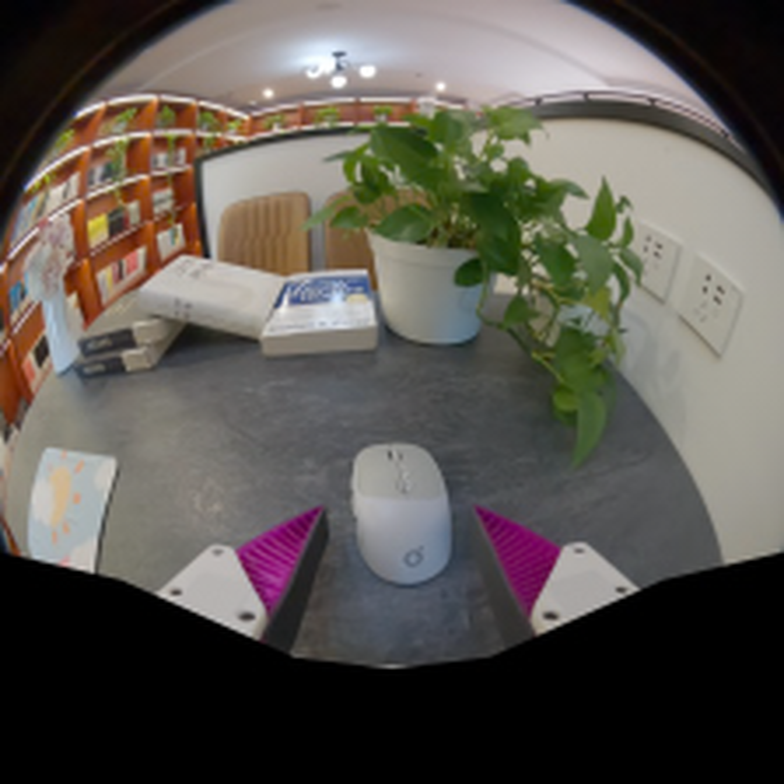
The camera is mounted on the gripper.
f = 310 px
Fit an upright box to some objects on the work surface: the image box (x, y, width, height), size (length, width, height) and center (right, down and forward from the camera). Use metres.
1. white computer mouse: [350, 444, 102, 140], [0.097, 0.058, 0.041], [0.004, 0.078, 0.191] m

